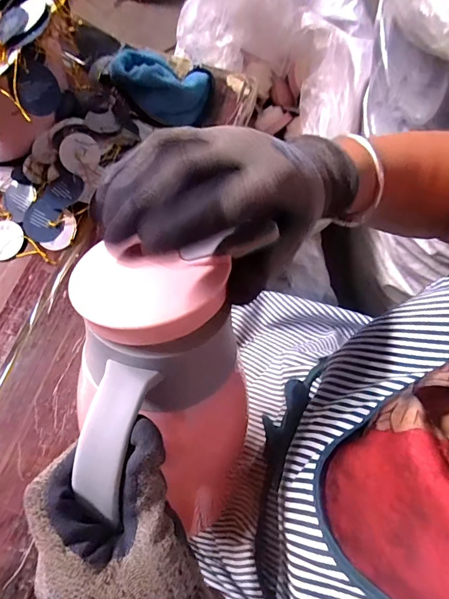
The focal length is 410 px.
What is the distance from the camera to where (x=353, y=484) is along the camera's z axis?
0.690ft

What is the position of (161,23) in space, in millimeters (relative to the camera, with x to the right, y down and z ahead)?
(-254, -1079, 1688)

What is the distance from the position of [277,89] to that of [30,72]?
22.10 inches

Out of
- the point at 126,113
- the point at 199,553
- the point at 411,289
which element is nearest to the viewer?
the point at 199,553

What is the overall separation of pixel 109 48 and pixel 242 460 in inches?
25.19

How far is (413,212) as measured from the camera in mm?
393

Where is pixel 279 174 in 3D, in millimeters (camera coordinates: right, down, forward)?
(28, -65, 224)

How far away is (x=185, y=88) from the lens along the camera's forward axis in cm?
57.4

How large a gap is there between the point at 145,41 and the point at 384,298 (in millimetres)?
1558

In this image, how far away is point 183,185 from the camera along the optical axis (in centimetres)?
20.1

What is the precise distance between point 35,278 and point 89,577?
38.4 cm

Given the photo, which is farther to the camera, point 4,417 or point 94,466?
point 4,417

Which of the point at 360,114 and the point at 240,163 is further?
the point at 360,114

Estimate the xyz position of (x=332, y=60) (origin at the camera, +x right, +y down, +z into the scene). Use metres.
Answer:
(0.177, -0.396, 0.731)

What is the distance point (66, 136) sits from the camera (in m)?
0.524

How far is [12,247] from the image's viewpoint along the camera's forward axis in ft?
1.637

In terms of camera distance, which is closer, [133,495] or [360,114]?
[133,495]

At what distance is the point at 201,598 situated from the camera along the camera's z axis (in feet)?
0.666

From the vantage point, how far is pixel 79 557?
0.178 metres

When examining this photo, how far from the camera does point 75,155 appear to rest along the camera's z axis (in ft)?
1.707

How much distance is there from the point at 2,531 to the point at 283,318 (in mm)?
389

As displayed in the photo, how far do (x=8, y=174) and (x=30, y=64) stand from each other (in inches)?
6.16

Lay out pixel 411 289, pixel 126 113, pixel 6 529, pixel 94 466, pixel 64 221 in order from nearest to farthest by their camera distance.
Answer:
pixel 94 466, pixel 6 529, pixel 64 221, pixel 126 113, pixel 411 289
